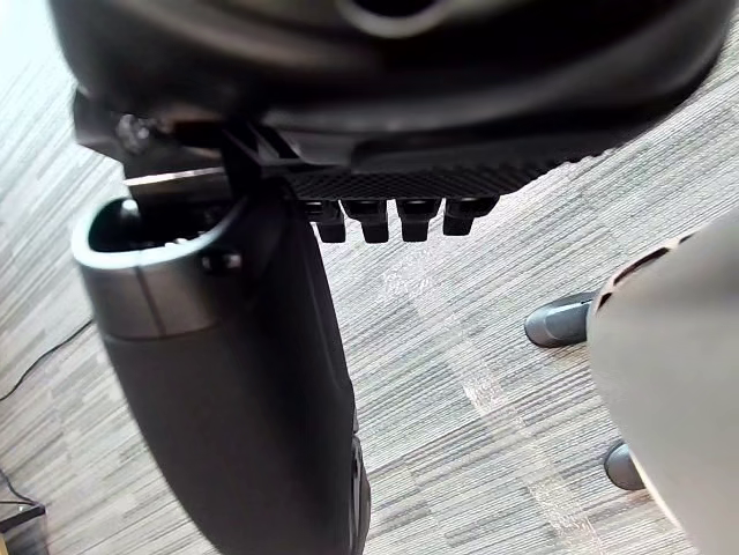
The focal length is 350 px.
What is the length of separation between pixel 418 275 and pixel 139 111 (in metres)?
0.552

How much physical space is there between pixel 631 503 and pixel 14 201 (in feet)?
5.718

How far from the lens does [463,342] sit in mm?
558

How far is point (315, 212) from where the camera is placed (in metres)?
0.106

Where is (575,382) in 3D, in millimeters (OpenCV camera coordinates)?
(285, 143, 499)

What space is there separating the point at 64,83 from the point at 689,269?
152.1 cm

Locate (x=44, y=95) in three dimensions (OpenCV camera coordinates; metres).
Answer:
(-1.059, -0.594, 1.071)

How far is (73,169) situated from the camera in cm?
97.6

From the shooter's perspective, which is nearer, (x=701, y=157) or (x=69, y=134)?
(x=701, y=157)

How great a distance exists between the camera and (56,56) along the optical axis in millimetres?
1067

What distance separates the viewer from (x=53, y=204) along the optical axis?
3.297 feet

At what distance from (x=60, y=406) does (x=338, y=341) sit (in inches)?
49.57

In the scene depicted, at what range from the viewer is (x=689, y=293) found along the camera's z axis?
0.154 meters

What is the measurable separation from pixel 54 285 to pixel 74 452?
18.33 inches

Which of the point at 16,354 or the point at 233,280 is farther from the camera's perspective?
the point at 16,354

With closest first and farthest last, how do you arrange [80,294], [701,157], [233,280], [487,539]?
1. [233,280]
2. [701,157]
3. [487,539]
4. [80,294]

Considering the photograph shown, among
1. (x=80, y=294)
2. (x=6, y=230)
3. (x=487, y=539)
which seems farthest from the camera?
(x=6, y=230)

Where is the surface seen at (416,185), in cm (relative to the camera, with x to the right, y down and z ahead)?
(0.9, -2.3, 8.1)

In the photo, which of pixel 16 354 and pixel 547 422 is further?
pixel 16 354

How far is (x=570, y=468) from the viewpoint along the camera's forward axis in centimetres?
49.8

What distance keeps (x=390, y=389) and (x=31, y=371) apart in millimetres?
1119

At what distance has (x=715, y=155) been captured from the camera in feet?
1.482

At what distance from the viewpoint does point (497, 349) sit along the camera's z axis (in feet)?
1.770
